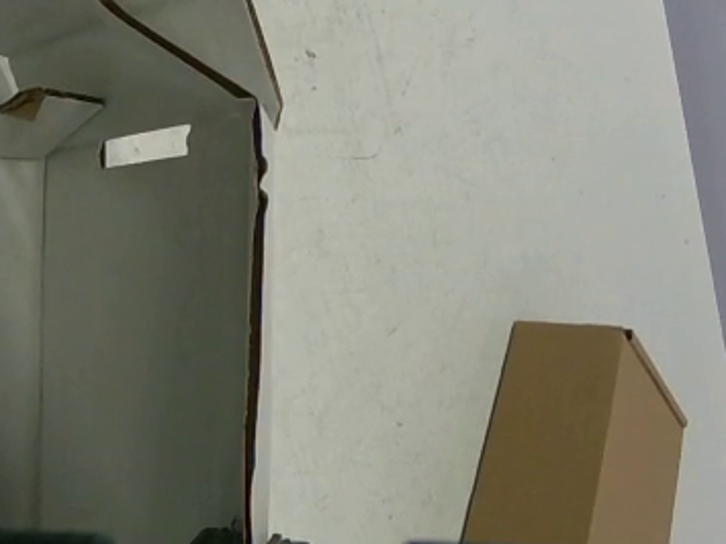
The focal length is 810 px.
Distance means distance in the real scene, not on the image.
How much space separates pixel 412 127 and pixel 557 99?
13.8 cm

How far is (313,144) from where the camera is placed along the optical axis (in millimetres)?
272

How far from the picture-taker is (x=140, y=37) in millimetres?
140

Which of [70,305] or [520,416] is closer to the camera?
[70,305]

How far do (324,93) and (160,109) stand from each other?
0.13 meters

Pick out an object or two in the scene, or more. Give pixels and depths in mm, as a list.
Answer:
- half-raised paper box (144, 313): 155 mm

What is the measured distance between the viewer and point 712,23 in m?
0.63

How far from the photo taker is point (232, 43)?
0.13 metres

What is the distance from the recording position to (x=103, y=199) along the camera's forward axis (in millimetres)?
166

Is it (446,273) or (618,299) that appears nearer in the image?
(446,273)

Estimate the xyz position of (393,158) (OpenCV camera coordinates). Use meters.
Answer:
(0.011, -0.044, 0.310)

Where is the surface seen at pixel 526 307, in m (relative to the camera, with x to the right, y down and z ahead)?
(0.076, 0.016, 0.397)

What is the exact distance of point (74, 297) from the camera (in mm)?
174

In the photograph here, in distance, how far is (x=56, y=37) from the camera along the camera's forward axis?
0.494ft

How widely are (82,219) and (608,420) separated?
23.6cm

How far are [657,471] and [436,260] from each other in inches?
5.56

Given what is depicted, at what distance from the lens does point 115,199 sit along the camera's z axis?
163mm
